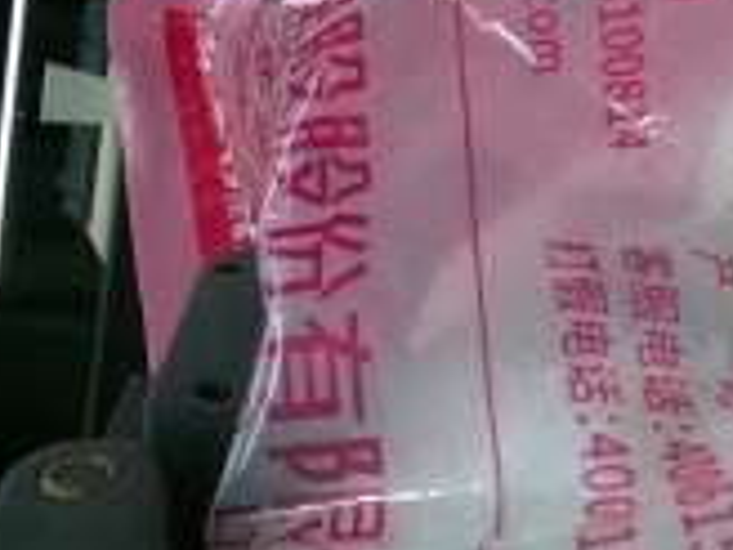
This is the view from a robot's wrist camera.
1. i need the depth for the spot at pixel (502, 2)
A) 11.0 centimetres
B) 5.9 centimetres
A)
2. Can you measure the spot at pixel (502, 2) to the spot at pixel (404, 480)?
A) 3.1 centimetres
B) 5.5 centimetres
B)
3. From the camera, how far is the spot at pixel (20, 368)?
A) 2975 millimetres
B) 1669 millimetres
B)
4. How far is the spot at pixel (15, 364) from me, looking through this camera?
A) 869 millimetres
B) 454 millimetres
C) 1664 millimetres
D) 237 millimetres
C)
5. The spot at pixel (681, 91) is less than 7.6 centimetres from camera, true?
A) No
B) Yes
A)
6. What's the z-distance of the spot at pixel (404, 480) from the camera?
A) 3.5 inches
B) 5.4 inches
A)
